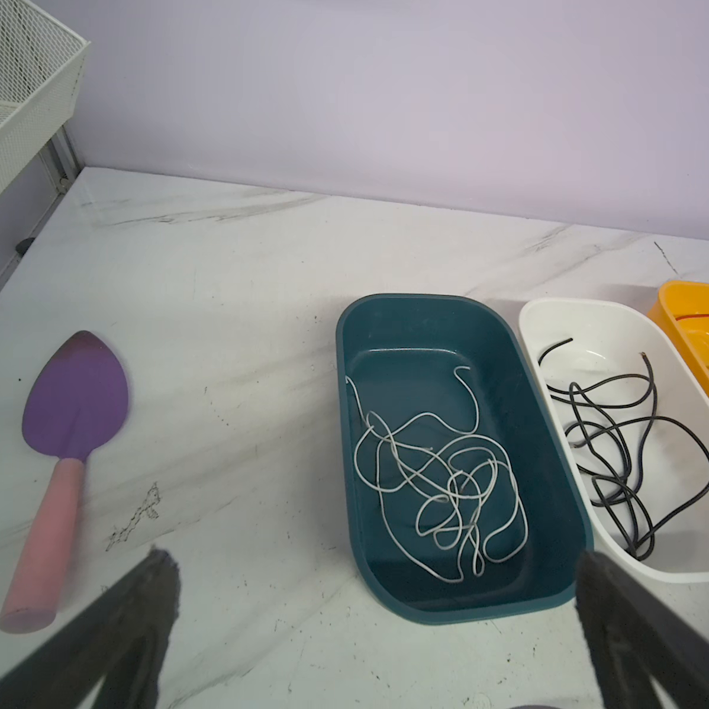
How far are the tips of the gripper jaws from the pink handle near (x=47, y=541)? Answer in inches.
10.1
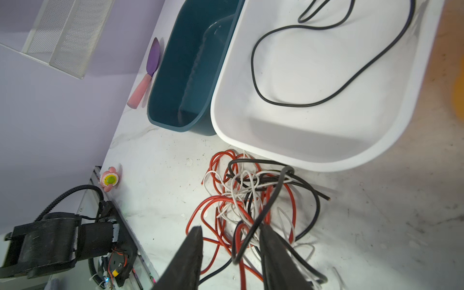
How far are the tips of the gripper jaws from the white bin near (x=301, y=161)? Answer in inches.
2.7
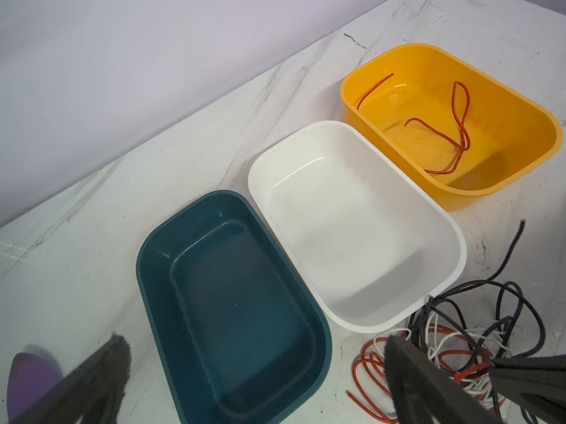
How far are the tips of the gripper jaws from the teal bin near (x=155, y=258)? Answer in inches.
11.4
